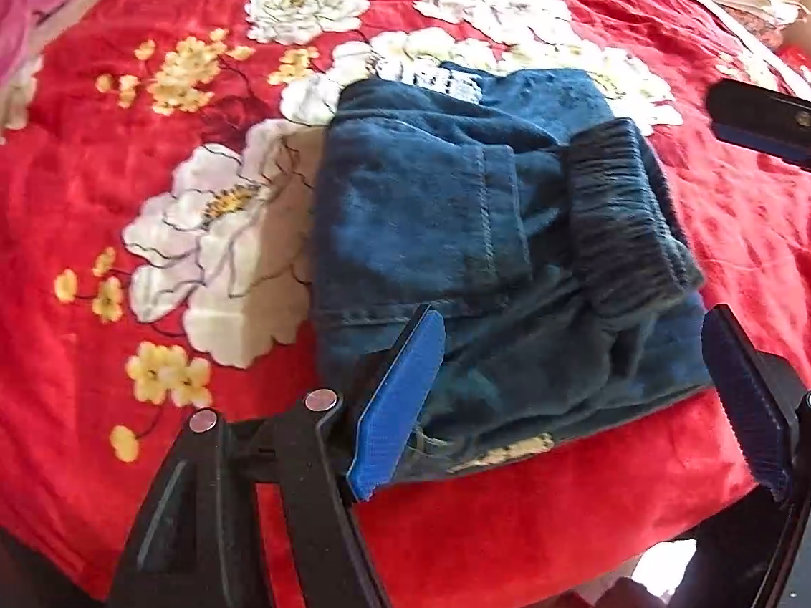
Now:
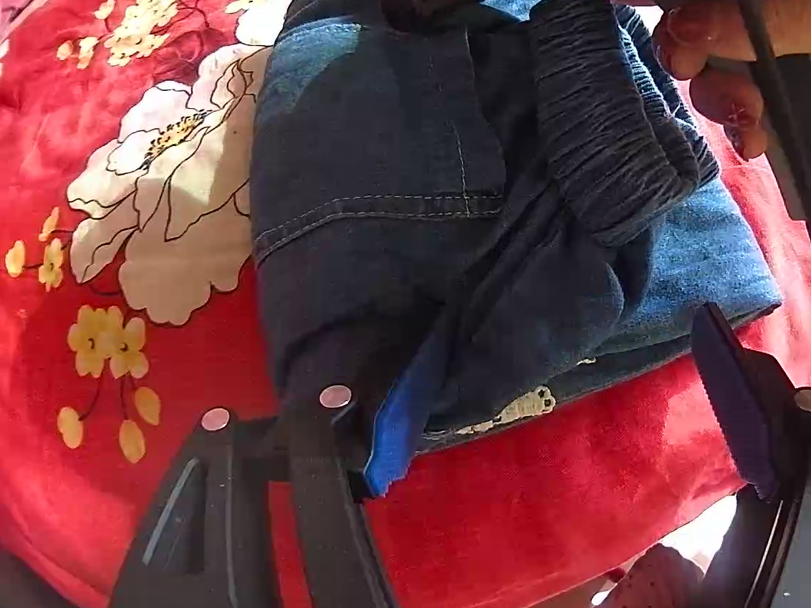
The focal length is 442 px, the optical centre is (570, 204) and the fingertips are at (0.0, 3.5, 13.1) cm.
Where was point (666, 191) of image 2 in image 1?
[667, 294]
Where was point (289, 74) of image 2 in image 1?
[344, 166]
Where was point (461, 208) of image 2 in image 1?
[494, 294]
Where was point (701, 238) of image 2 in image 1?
[669, 326]
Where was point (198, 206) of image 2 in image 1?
[256, 270]
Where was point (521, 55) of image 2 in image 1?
[556, 171]
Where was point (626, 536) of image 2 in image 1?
[601, 553]
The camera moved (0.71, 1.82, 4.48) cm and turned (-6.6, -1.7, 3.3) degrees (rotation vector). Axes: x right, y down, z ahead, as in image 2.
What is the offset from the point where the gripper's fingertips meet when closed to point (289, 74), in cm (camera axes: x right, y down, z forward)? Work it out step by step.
Match in image 1: (344, 166)
Lens distortion: too large to triangulate
Estimated depth ≈ 12.9 cm
Right of the camera ≈ -9.9 cm
Down from the camera ≈ -4.6 cm
Offset = (right, down, depth) - fingertips = (-9.9, -4.6, 12.9) - (0.0, 3.5, 13.1) = (-9.9, -8.1, -0.2) cm
Between the fingers? no
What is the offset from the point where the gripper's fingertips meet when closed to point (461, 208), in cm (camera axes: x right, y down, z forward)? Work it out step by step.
Match in image 1: (494, 294)
Lens distortion: small
With the camera's turn undone = (494, 294) rotated by (6.6, 1.7, -3.3) degrees = (512, 245)
Disparity in x = 512 - 461 = 51 px
Pixels from centre = 512 - 570 = -58 px
Depth = (focal length * move right - pixels from centre * move ahead) / disparity = (442 * 0.71 - (-58) * 4.48) / 51 = (313.82 - (-259.84)) / 51 = 573.66 / 51 = 11.2 cm
Right of the camera = (x - centre x) * depth / focal length = (461 - 570) * 11.2 / 442 = -2.8 cm
Down from the camera = (y - centre y) * depth / focal length = (208 - 204) * 11.2 / 442 = 0.1 cm
Offset = (right, down, depth) - fingertips = (-2.8, 0.1, 11.2) - (0.0, 3.5, 13.1) = (-2.8, -3.4, -1.9) cm
Between the fingers? no
